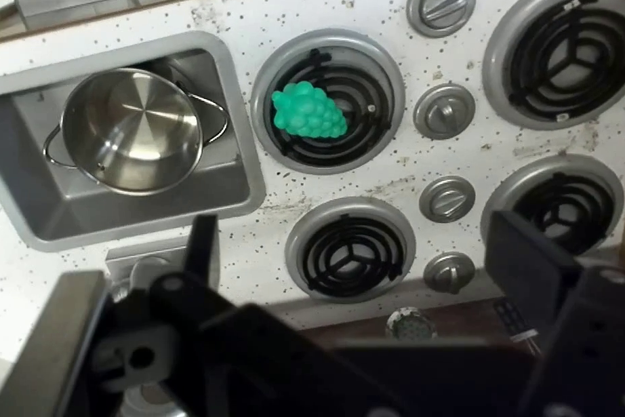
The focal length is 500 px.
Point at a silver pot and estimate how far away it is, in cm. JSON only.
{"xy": [129, 126], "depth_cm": 51.7}
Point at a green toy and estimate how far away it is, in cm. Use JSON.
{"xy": [310, 117], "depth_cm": 38.8}
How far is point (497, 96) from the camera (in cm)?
43.4
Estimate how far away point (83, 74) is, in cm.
41.6
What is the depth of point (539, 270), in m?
0.126
